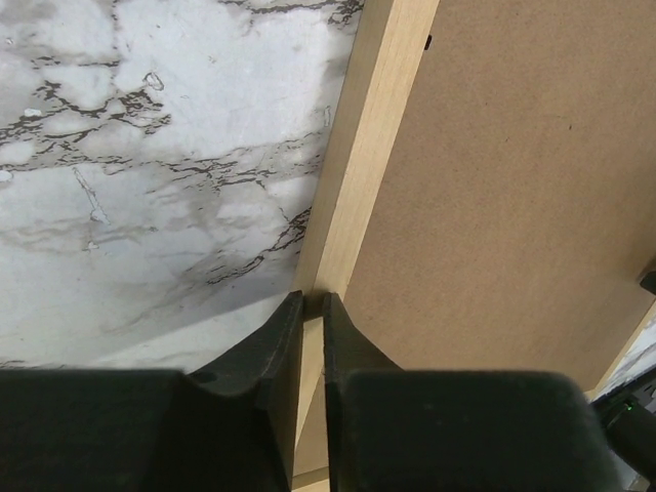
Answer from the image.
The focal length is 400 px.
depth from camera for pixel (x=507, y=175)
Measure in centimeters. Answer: roughly 17.8 cm
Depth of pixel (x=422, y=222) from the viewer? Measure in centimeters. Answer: roughly 16.9 cm
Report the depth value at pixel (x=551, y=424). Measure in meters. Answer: roughly 0.032 m
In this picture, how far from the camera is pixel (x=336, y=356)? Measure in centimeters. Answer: roughly 8.7 cm
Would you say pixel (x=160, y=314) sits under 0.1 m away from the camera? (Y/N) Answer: N
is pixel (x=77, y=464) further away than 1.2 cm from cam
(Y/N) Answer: Y
